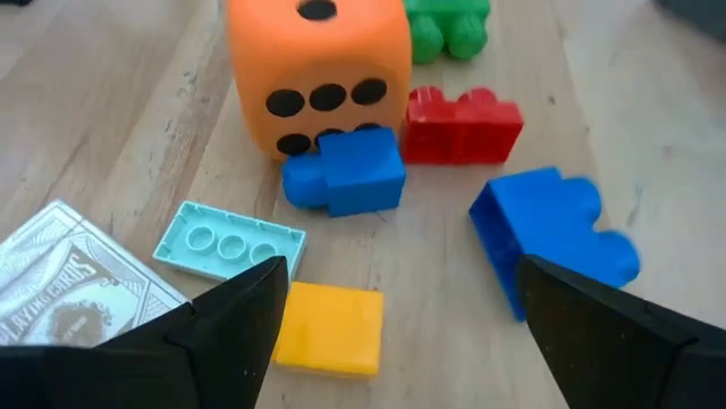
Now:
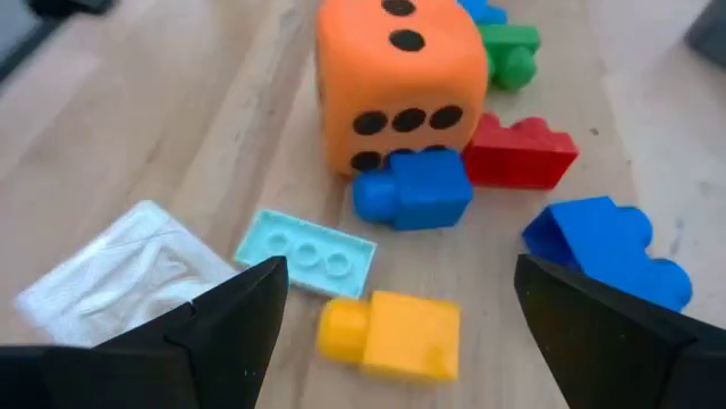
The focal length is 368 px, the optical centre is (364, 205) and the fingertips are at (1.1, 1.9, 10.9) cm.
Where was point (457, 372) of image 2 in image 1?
[379, 365]
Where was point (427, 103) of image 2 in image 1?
[344, 78]
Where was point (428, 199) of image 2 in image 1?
[359, 181]
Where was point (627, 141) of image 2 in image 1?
[587, 109]
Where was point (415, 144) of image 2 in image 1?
[343, 124]
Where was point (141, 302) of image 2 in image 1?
[44, 310]
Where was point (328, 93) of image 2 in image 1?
[236, 73]
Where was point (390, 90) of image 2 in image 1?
[301, 65]
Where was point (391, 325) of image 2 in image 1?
[310, 318]
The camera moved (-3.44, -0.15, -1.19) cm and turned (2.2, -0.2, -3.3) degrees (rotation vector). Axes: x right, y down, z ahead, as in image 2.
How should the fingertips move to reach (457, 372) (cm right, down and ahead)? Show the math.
Match in image 1: (379, 365)
Lens distortion: small
With the camera's turn undone = (379, 365) rotated by (-2.2, 0.2, 3.3) degrees = (371, 383)
Shift in x = 371 - 457 = -86 px
Pixels from centre = 371 - 364 = 7 px
Depth = (focal length * move right - pixels from centre * move ahead) / shift = (368 * (-3.44) - 7 * (-1.19)) / (-86) = (-1265.92 - (-8.33)) / (-86) = -1257.59 / (-86) = 14.6 cm
Right of the camera = (x - centre x) * depth / focal length = (457 - 364) * 14.6 / 368 = 3.7 cm
Down from the camera = (y - centre y) * depth / focal length = (372 - 205) * 14.6 / 368 = 6.6 cm
From the fingertips = (right, down, depth) - fingertips = (3.7, 6.6, 14.6) - (1.1, 1.9, 10.9) = (2.6, 4.7, 3.7) cm
Between the fingers? no
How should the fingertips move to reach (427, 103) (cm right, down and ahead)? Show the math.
Match in image 1: (344, 78)
Lens distortion: small
With the camera's turn undone = (344, 78) rotated by (-2.2, 0.2, 3.3) degrees = (352, 93)
Shift in x = 352 - 427 = -75 px
Pixels from centre = 352 - 364 = -12 px
Depth = (focal length * move right - pixels from centre * move ahead) / shift = (368 * (-3.44) - (-12) * (-1.19)) / (-75) = (-1265.92 - 14.28) / (-75) = -1280.2 / (-75) = 17.1 cm
Right of the camera = (x - centre x) * depth / focal length = (427 - 364) * 17.1 / 368 = 2.9 cm
Down from the camera = (y - centre y) * depth / focal length = (103 - 205) * 17.1 / 368 = -4.7 cm
From the fingertips = (right, down, depth) - fingertips = (2.9, -4.7, 17.1) - (1.1, 1.9, 10.9) = (1.8, -6.6, 6.2) cm
Between the fingers? no
